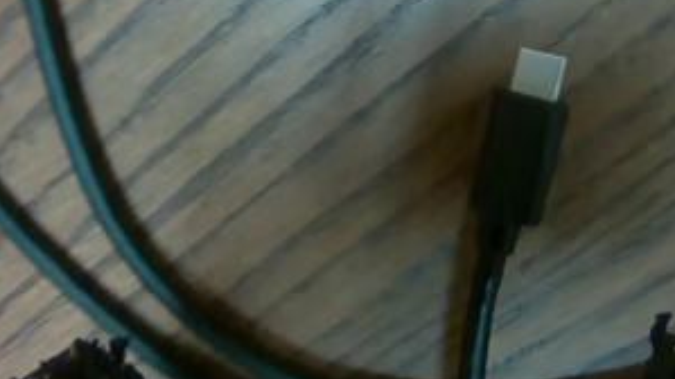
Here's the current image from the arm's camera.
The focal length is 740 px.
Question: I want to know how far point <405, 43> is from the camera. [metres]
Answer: approx. 0.126 metres

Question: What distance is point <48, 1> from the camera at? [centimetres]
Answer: approx. 13.4 centimetres

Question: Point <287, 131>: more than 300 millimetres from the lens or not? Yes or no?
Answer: no

